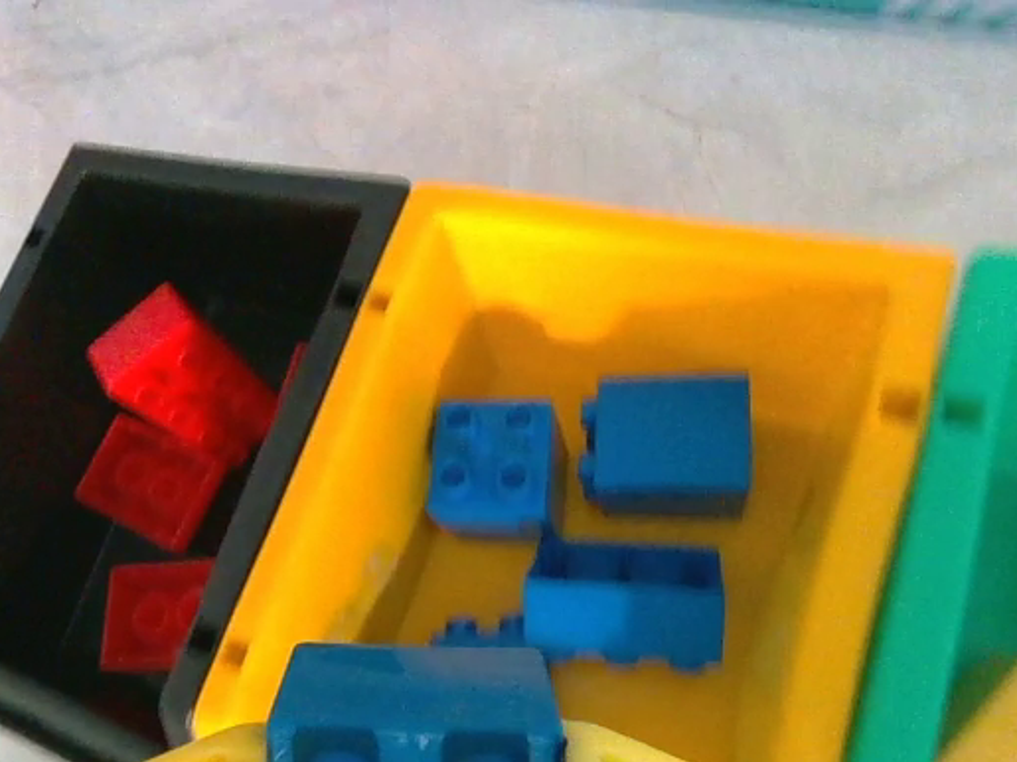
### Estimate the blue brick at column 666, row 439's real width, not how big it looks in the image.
4.0 cm

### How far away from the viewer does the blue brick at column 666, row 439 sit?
20.0 cm

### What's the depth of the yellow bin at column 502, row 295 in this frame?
21.2 cm

